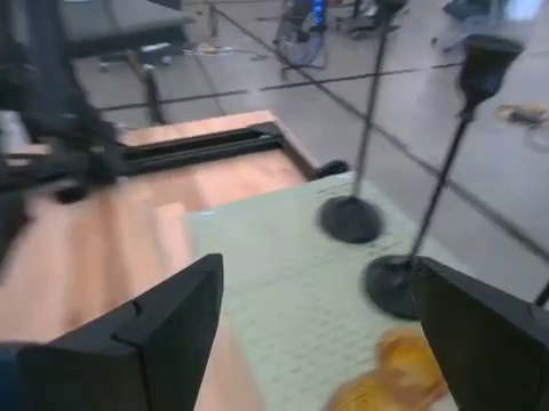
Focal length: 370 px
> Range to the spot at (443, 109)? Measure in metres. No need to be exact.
2.89 metres
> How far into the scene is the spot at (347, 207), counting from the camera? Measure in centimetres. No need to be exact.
37 centimetres
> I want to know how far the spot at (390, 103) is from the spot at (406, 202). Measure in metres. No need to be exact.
1.26 metres
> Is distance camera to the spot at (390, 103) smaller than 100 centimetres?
no
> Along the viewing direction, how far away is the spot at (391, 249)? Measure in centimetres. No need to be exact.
35 centimetres
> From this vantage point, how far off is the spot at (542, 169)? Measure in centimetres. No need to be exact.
229 centimetres
